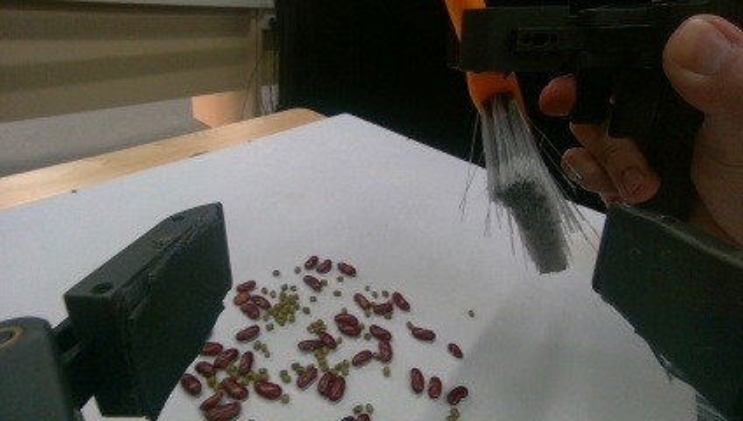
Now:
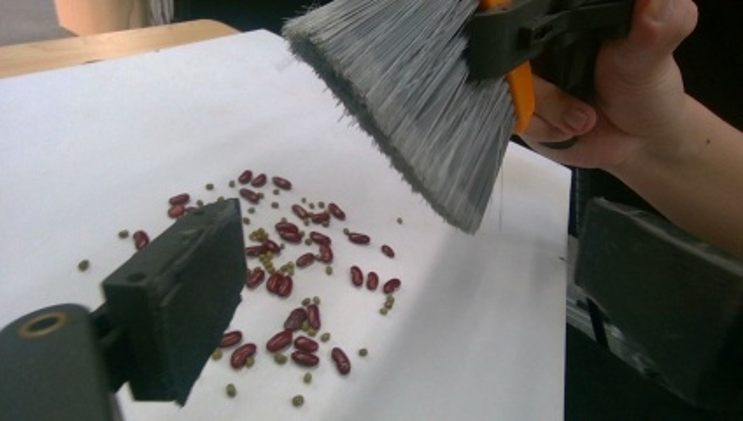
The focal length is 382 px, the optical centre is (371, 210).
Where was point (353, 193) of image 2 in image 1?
[420, 281]
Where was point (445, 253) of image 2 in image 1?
[525, 356]
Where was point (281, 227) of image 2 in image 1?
[340, 318]
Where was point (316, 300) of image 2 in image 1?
[369, 409]
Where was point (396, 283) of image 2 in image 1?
[463, 392]
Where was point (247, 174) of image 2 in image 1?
[313, 260]
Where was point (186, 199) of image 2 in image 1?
[252, 286]
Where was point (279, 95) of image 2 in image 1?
[354, 177]
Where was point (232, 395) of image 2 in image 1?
out of view
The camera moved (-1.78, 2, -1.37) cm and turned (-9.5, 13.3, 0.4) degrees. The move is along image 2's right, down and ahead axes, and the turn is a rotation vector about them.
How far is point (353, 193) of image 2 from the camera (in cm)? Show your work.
Same point in image 1: (420, 281)
Lens distortion: small
Corrected for the turn = (420, 281) rotated by (9.5, -13.3, -0.4) degrees = (331, 216)
Shift in y = 216 − 193 = 23 px
Pixels from centre = 216 − 210 = 6 px
Depth = (focal length × move down − pixels from centre × move ahead) ÷ shift = (382 × 2 − 6 × (-1.37)) ÷ 23 = (764 − (-8.22)) ÷ 23 = 772.22 ÷ 23 = 33.6 cm
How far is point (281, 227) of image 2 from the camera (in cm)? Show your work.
Same point in image 1: (340, 318)
Lens distortion: small
Corrected for the turn = (340, 318) rotated by (9.5, -13.3, -0.4) degrees = (250, 256)
Shift in x = 250 − 281 = -31 px
Pixels from centre = 250 − 371 = -121 px
Depth = (focal length × move right − pixels from centre × move ahead) ÷ shift = (382 × (-1.78) − (-121) × (-1.37)) ÷ (-31) = (-679.96 − 165.77) ÷ (-31) = -845.73 ÷ (-31) = 27.3 cm
